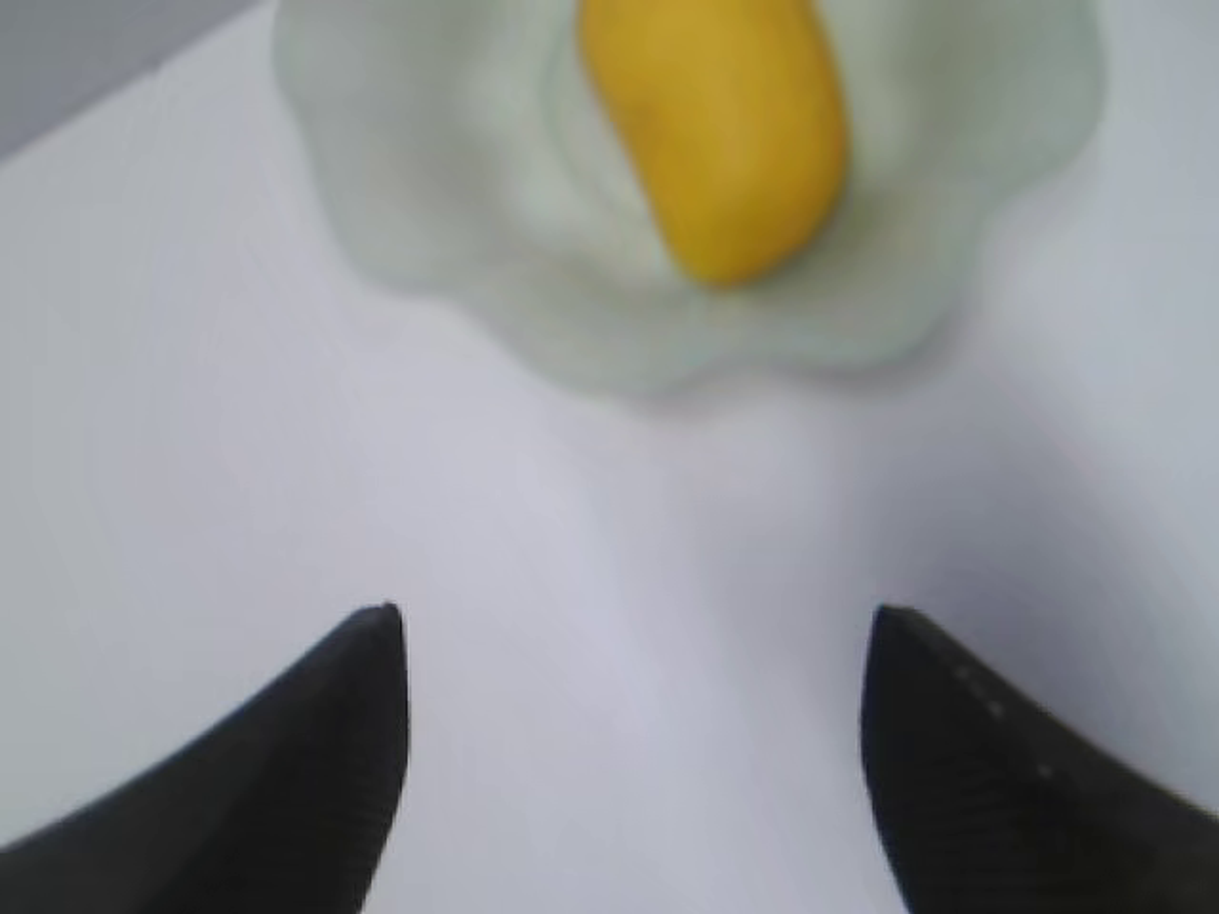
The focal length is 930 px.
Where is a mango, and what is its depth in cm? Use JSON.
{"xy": [720, 90], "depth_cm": 22.7}
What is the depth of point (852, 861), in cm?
25.9
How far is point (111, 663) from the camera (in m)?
0.315
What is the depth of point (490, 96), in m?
0.281
